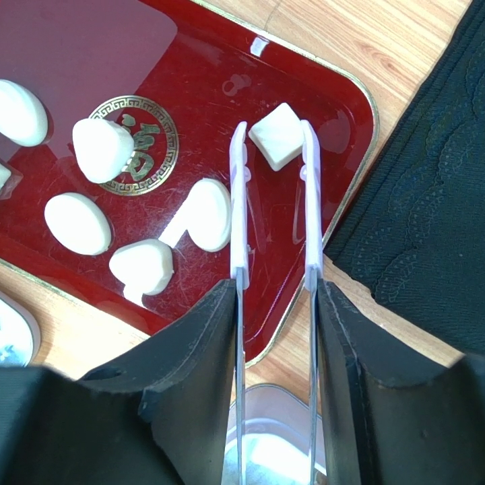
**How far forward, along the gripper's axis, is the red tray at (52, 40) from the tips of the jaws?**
About 155mm, forward only.

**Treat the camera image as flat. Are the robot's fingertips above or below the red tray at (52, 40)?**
The robot's fingertips appear below the red tray at (52, 40) in the camera image.

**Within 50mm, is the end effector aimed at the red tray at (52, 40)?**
no

